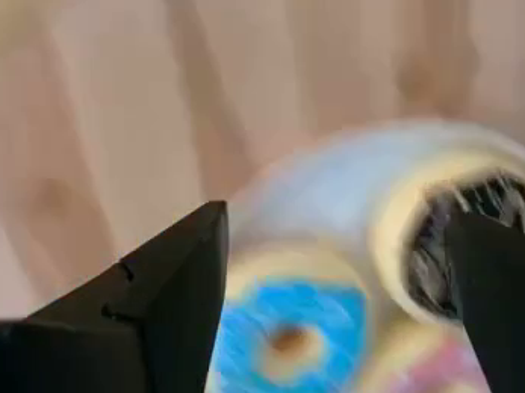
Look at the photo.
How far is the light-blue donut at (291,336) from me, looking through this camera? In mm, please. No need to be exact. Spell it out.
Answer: Two hundred seven millimetres
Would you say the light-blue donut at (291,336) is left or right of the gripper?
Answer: Left
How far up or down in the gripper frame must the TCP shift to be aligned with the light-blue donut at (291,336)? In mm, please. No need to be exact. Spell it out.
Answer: Down: ninety-three millimetres
